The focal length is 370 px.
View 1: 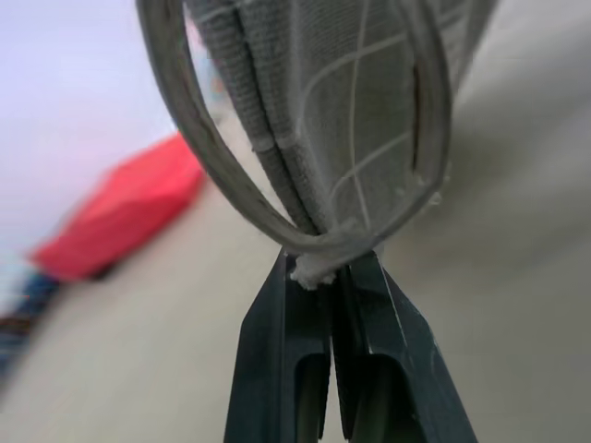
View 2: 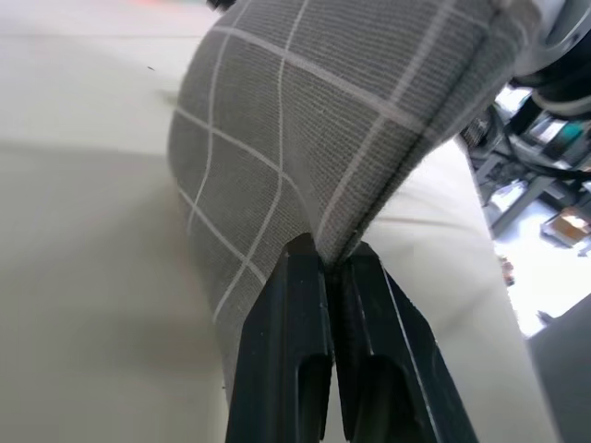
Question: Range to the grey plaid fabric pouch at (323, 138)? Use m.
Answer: around 0.081m

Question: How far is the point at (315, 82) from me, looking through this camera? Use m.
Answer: around 0.087m

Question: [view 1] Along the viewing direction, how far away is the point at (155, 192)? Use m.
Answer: around 0.363m

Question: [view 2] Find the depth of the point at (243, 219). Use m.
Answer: around 0.123m

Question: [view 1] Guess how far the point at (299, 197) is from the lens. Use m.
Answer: around 0.063m

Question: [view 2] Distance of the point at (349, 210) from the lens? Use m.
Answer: around 0.071m

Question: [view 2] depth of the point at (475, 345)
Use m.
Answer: around 0.197m

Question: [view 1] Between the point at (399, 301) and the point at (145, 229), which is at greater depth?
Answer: the point at (145, 229)

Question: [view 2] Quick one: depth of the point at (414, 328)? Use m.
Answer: around 0.064m

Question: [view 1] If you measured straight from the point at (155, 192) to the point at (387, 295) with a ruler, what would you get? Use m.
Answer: around 0.338m

